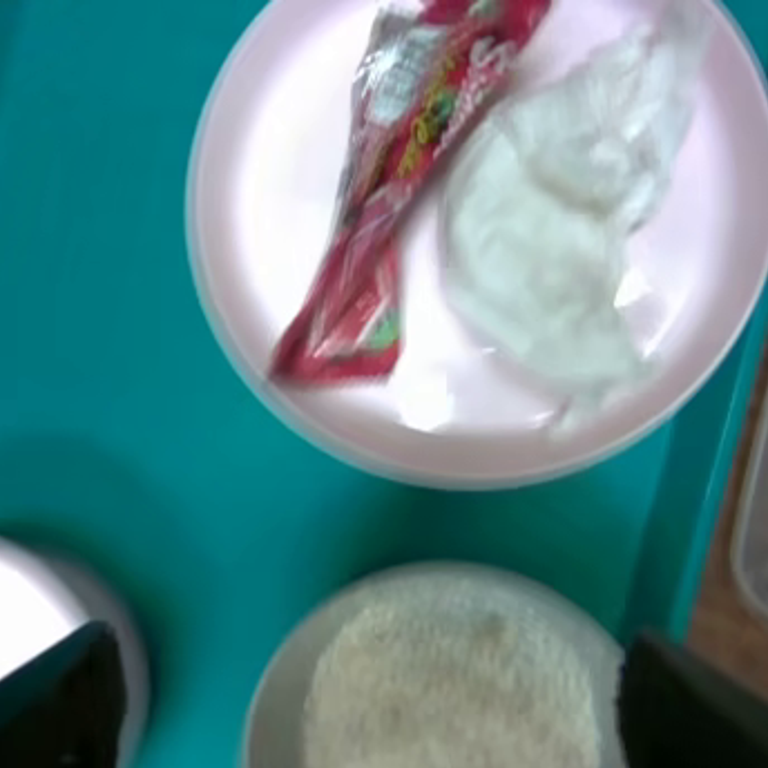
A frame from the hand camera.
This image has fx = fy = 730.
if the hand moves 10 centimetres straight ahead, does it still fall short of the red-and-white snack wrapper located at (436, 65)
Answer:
yes
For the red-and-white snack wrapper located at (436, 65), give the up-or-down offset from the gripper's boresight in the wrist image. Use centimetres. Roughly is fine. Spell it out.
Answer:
up seven centimetres
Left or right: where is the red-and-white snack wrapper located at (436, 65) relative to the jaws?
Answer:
right
